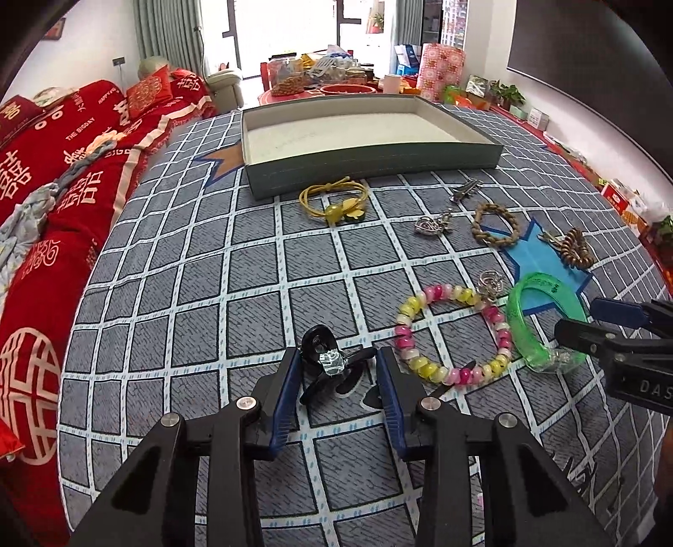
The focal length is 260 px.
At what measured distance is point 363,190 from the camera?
0.653 ft

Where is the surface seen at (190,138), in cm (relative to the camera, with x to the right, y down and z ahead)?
(-25.5, -25.7, 33.7)

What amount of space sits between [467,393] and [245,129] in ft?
1.17

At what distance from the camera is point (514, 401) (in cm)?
11.0

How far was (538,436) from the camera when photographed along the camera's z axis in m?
0.10

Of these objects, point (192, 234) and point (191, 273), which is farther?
point (192, 234)

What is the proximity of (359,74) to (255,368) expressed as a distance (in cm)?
124.2

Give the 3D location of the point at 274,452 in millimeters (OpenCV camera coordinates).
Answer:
(-19, 49, 64)

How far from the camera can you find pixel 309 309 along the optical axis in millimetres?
146

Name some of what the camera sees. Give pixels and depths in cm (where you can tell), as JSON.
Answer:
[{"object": "red sofa", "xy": [62, 168]}, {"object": "grey checked cloth", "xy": [210, 294], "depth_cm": 15.2}, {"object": "black hair clip", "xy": [330, 364], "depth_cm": 11.1}, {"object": "empty grey-green box", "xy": [361, 134], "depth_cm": 28.6}, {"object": "yellow hair tie", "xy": [336, 199]}, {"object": "pink-and-yellow bead bracelet", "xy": [451, 333]}]

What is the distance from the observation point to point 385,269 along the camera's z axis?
0.533ft

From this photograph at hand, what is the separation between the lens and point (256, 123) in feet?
1.02

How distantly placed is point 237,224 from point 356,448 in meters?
0.18

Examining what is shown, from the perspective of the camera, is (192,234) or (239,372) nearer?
(239,372)

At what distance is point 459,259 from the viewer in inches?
6.62

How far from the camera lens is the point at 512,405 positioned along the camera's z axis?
0.355 ft

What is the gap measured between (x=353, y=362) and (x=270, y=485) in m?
0.07

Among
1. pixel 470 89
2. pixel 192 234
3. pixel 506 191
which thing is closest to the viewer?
pixel 192 234
